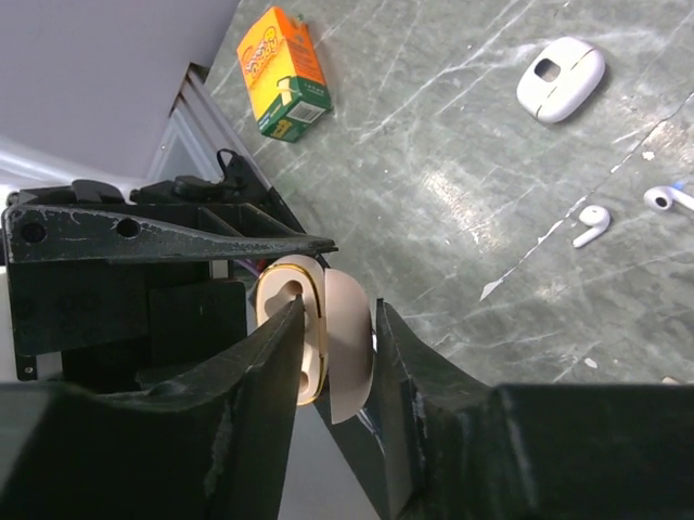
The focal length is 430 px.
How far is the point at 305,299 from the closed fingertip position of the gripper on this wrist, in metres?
0.013

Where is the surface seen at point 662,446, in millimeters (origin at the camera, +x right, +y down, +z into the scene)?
(22, 14, 31)

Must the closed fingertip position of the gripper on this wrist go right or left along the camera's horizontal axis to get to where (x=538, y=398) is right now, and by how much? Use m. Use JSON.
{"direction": "right", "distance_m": 0.020}

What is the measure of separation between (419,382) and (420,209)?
315 mm

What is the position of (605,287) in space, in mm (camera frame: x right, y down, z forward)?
(170, 20, 287)

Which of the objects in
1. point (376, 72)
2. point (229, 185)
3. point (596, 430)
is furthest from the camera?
point (229, 185)

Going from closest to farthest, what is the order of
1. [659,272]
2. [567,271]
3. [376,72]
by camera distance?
1. [659,272]
2. [567,271]
3. [376,72]

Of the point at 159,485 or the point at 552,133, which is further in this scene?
the point at 552,133

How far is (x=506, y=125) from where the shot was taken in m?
0.332

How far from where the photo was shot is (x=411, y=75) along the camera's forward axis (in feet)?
1.274

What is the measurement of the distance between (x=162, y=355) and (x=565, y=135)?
0.970 feet

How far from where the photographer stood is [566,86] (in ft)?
0.924

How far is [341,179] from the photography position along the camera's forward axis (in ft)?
1.458

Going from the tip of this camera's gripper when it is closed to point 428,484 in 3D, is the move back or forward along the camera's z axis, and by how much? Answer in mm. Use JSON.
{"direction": "back", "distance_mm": 97}

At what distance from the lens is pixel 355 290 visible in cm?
15.4

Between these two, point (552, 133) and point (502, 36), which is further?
point (502, 36)

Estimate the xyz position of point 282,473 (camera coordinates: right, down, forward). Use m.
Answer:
(-0.017, 0.049, 0.097)

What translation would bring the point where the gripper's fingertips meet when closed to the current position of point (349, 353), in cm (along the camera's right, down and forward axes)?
(0.4, 1.5, 0.1)

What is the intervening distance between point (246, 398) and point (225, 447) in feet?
0.039

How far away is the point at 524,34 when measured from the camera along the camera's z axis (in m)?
0.322

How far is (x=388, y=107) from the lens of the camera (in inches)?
15.94

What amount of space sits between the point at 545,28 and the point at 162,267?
31.1 cm

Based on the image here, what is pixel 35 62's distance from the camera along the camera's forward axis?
0.529 metres

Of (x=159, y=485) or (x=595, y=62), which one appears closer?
(x=159, y=485)

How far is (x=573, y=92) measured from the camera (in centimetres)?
28.1

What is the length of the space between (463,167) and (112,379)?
11.42 inches

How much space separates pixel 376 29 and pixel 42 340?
38.3cm
